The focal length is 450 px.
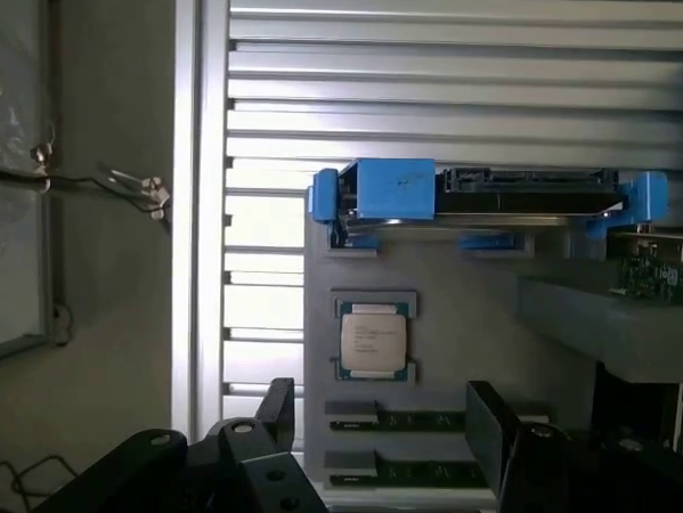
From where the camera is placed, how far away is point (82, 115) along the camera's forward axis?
1107mm

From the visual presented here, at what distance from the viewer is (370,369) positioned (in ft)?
0.961

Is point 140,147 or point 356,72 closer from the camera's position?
point 356,72

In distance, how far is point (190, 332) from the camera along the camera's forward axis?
31.6cm

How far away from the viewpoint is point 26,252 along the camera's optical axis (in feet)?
3.394

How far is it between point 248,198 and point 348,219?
0.532ft

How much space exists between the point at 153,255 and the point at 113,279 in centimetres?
12.4

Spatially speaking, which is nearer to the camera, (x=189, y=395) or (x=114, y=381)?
(x=189, y=395)

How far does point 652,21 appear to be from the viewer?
0.983 feet

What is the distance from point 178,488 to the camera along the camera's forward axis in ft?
0.293

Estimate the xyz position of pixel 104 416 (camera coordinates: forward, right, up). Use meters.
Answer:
(1.170, -0.627, -0.424)

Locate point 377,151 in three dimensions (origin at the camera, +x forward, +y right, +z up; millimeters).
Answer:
(310, 25, 72)

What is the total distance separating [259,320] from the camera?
316mm

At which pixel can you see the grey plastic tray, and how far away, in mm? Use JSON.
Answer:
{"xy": [480, 293], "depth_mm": 303}

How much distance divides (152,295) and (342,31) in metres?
1.001

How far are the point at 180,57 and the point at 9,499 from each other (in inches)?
56.43

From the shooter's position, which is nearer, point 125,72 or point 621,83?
point 621,83

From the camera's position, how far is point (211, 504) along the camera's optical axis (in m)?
0.093
